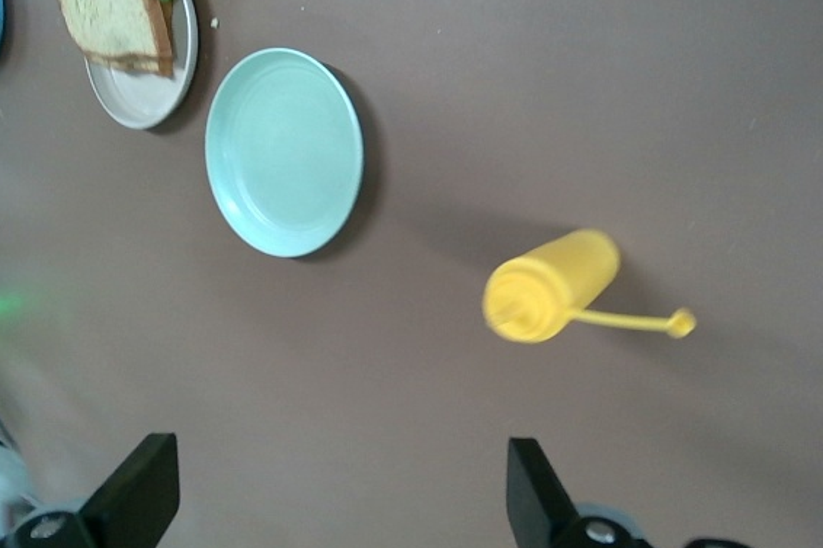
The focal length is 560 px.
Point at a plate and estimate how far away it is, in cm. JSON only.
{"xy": [285, 151], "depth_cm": 55.9}
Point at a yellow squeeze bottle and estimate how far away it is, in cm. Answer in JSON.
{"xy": [541, 289], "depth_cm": 29.3}
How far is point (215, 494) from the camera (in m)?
0.72
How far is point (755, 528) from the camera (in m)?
0.38
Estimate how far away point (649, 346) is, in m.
0.41
